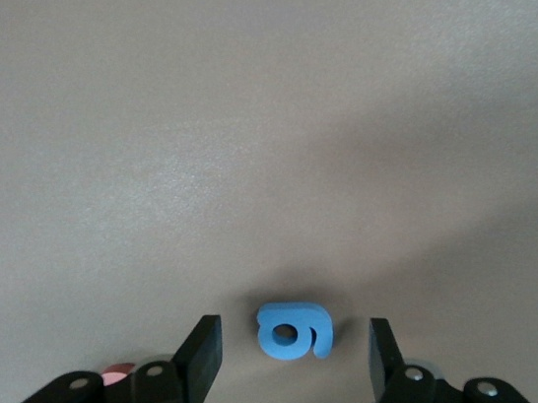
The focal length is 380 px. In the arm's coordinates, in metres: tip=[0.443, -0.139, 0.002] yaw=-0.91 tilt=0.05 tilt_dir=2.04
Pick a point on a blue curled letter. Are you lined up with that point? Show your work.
Blue curled letter: pixel (305, 315)
Spot straight below the gripper: (294, 343)
Error right in the picture ≈ 0.006 m
Error up in the picture ≈ 0.012 m
Picture right, in the arm's axes = (cos(yaw), sin(yaw)) = (cos(-0.91), sin(-0.91)) = (0.614, -0.790)
Picture up, in the arm's axes = (-sin(yaw), cos(yaw)) = (0.790, 0.614)
Move = error right × picture right + error up × picture up = 0.006 × (0.614, -0.790) + 0.012 × (0.790, 0.614) = (0.013, 0.003) m
Goal = tip + move = (0.443, -0.139) + (0.013, 0.003) = (0.456, -0.136) m
Distance to move = √(0.013² + 0.003²) = 0.013 m
Lined up (within 0.02 m)? 0.013 < 0.02, so yes
